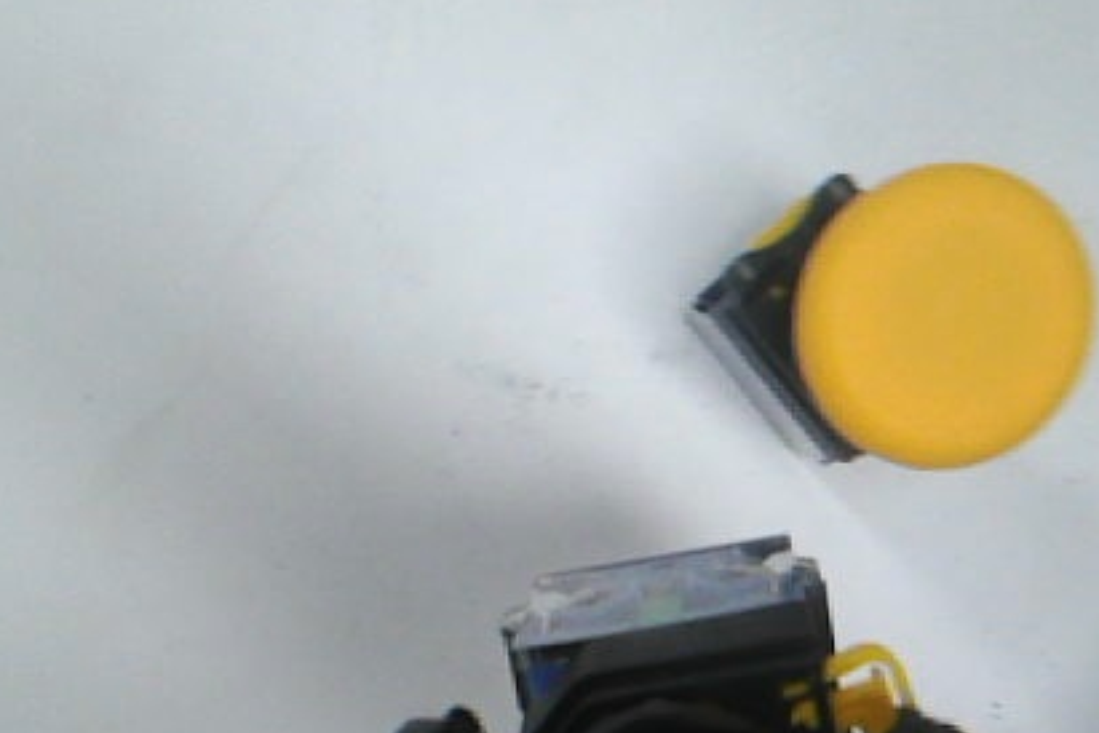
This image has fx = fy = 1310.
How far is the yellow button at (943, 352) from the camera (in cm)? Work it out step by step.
Physical span ≈ 3.6 cm
Endpoints: (943, 164), (943, 466)
Apparent span = 466 − 164 = 302 px
Depth = focal length × physical span / apparent span = 1310 × 3.6 / 302 = 15.6 cm
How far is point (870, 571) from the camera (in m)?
0.24
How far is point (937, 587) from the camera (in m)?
0.24
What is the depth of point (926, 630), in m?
0.24
